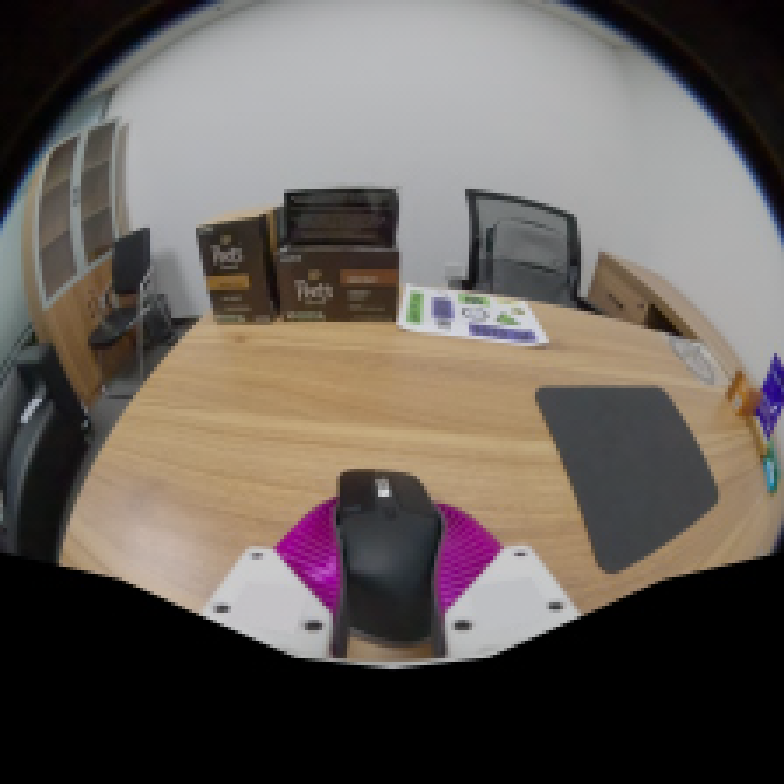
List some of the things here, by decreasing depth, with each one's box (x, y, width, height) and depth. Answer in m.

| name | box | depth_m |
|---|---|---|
| black chair | [458, 189, 140, 123] | 0.747 |
| white printed paper sheet | [396, 284, 154, 62] | 0.414 |
| brown coffee box | [276, 245, 123, 77] | 0.341 |
| brown coffee box | [196, 206, 88, 120] | 0.304 |

